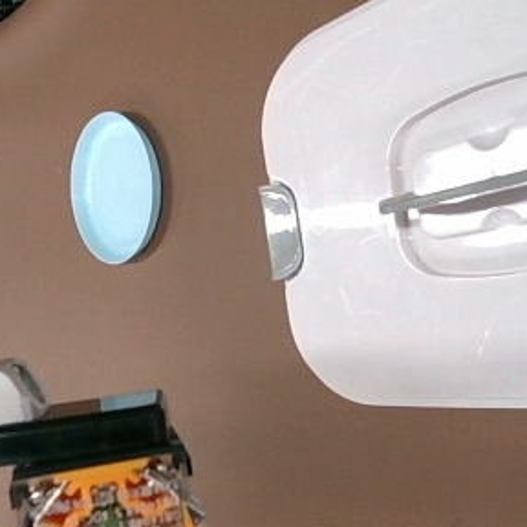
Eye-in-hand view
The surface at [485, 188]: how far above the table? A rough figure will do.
about 16 cm
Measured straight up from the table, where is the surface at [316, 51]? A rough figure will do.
about 15 cm
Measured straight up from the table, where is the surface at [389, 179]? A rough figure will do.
about 15 cm
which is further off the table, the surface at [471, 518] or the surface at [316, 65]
the surface at [316, 65]
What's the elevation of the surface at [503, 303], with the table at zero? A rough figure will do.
about 15 cm
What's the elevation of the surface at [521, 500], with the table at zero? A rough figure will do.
about 0 cm
